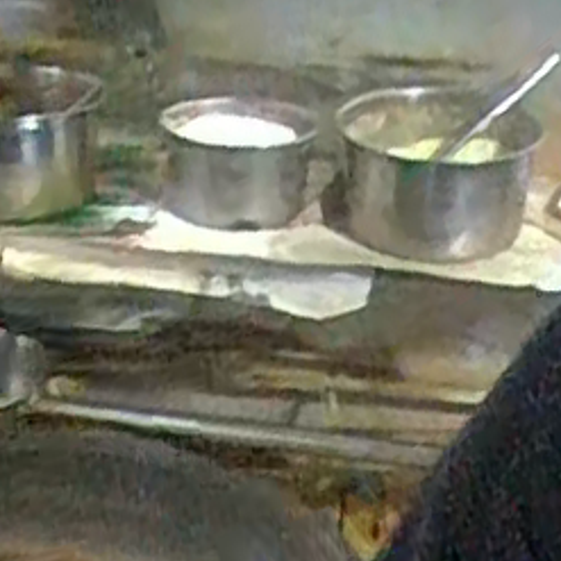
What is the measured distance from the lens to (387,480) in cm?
118.3

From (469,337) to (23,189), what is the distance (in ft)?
1.609

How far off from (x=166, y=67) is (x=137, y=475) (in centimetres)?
37.5

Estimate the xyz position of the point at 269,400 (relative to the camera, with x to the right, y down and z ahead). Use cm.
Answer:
(-1.2, 12.3, 131.4)

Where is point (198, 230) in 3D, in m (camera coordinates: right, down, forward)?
(-0.066, -0.040, 1.048)

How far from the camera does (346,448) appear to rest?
1189 millimetres

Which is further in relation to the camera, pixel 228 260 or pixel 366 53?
pixel 366 53

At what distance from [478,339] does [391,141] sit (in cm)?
29.2

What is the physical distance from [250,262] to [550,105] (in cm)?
29.2

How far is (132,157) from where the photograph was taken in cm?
115.9

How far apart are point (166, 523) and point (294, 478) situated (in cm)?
14.1

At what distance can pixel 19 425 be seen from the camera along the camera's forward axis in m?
1.170

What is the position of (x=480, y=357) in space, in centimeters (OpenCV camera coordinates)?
(20.0, 7.8, 129.2)

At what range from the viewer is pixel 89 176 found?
1.098 metres

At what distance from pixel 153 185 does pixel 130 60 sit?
110 mm

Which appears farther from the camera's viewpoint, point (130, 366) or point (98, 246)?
point (130, 366)

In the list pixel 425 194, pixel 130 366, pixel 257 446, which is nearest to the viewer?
pixel 425 194

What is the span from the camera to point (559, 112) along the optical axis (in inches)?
43.99

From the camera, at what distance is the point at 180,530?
1.068 m

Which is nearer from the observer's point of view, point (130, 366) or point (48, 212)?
point (48, 212)

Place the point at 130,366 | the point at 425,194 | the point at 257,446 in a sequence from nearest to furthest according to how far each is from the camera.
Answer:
the point at 425,194
the point at 257,446
the point at 130,366

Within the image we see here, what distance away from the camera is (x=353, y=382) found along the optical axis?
1.307m

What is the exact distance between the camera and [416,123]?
1122mm
